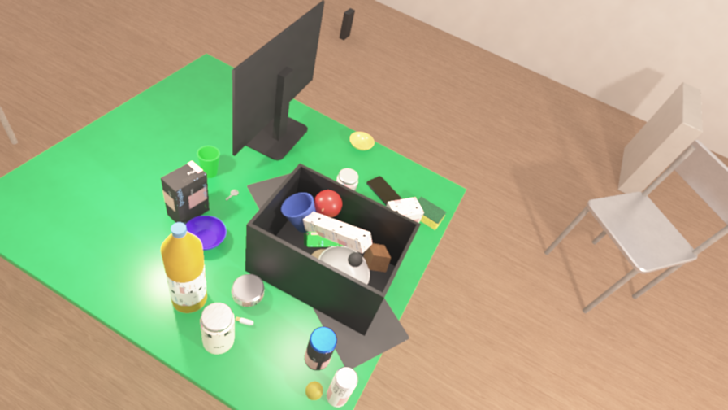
est. distance the can @ x=248, y=290 to the ball @ x=314, y=390	0.32 m
the bowl @ x=207, y=231 distance to camera	1.34 m
more distant of the sponge @ x=431, y=213 / the can @ x=248, y=290	The sponge
direct distance the bowl @ x=207, y=231–the sponge @ x=431, y=213	0.71 m
the ball @ x=314, y=390 vs the surface at x=255, y=198 nearer	The ball @ x=314, y=390
greater camera distance (the surface at x=449, y=238, the surface at x=496, y=384)	The surface at x=449, y=238
larger camera distance the surface at x=461, y=215 or the surface at x=109, y=207	The surface at x=461, y=215
